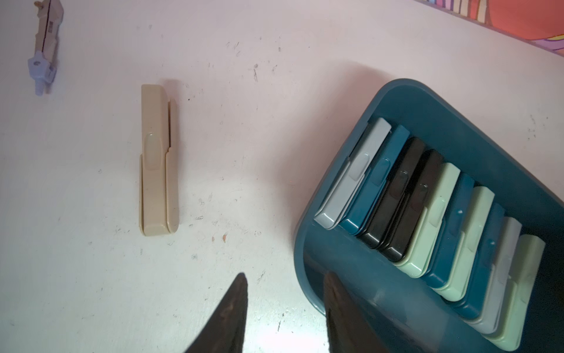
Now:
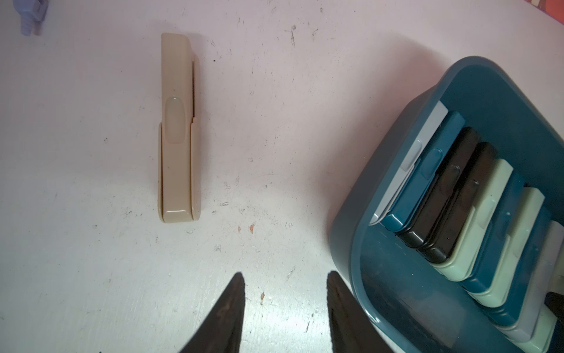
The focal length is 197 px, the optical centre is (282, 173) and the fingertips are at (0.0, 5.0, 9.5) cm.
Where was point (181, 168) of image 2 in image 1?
[157, 189]
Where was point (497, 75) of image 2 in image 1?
[424, 92]
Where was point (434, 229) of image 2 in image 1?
[388, 230]
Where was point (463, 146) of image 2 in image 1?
[410, 154]
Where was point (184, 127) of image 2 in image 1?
[160, 156]
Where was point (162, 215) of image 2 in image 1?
[143, 230]
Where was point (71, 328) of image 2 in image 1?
[69, 331]
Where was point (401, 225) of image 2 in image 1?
[357, 228]
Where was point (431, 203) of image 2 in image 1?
[384, 207]
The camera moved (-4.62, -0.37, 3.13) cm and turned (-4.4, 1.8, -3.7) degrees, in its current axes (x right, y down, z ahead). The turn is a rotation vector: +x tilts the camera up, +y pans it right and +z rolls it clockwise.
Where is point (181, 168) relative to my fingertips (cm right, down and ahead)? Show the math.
Same point in image 1: (157, 189)
Lens distortion: small
With the camera's turn undone = (157, 189) rotated by (4.4, -1.8, 3.7) degrees = (148, 166)
Shift in x = 148 - 181 = -33 px
Pixels from centre = 148 - 282 = -134 px
Depth = (focal length * move right - pixels from centre * move ahead) / shift = (197 * (-4.62) - (-134) * 3.13) / (-33) = (-910.14 - (-419.42)) / (-33) = -490.72 / (-33) = 14.9 cm
Right of the camera = (x - centre x) * depth / focal length = (181 - 282) * 14.9 / 197 = -7.6 cm
Down from the camera = (y - centre y) * depth / focal length = (168 - 173) * 14.9 / 197 = -0.4 cm
Offset = (right, down, depth) - fingertips = (-7.6, -0.4, 14.9) - (0.0, 5.0, 9.5) = (-7.6, -5.4, 5.4) cm
Between the fingers? no
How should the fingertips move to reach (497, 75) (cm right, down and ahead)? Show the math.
Same point in image 1: (424, 92)
Lens distortion: small
With the camera's turn undone = (424, 92) rotated by (4.4, -1.8, 3.7) degrees = (425, 85)
Shift in x = 425 - 497 = -72 px
Pixels from centre = 425 - 282 = 143 px
Depth = (focal length * move right - pixels from centre * move ahead) / shift = (197 * (-4.62) - 143 * 3.13) / (-72) = (-910.14 - 447.59) / (-72) = -1357.73 / (-72) = 18.9 cm
Right of the camera ≈ 20.7 cm
Down from the camera ≈ -8.8 cm
Offset = (right, down, depth) - fingertips = (20.7, -8.8, 18.9) - (0.0, 5.0, 9.5) = (20.7, -13.8, 9.4) cm
Between the fingers? no
